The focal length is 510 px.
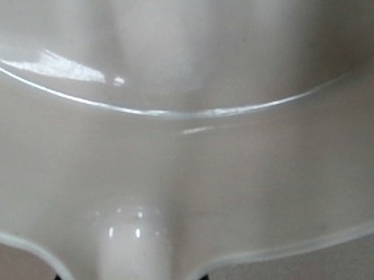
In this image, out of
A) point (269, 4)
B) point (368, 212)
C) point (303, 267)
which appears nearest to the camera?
point (368, 212)

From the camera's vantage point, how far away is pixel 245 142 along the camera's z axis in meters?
0.164

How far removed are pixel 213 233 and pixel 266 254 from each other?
1.5 centimetres

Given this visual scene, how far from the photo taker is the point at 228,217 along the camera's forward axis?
0.462 feet

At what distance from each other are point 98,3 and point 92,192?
0.061 metres

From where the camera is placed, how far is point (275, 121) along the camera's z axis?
0.168 meters

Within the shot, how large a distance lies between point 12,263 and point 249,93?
140 millimetres

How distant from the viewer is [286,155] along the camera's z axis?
0.510 ft

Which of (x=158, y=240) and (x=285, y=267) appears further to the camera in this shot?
(x=285, y=267)

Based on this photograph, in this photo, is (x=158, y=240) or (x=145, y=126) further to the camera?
(x=145, y=126)

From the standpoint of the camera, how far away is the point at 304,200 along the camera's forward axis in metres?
0.139

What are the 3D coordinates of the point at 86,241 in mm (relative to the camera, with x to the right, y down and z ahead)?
(-27, 27, 135)

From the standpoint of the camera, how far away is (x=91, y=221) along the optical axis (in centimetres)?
13.9

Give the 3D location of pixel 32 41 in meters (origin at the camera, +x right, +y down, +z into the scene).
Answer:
(-0.051, -0.033, 0.166)

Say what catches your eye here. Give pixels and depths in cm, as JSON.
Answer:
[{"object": "beige dustpan", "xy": [161, 31], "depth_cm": 16.4}]

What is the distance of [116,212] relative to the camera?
0.142 meters

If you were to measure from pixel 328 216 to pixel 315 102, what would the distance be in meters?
0.047

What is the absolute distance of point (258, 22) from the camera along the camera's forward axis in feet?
0.533
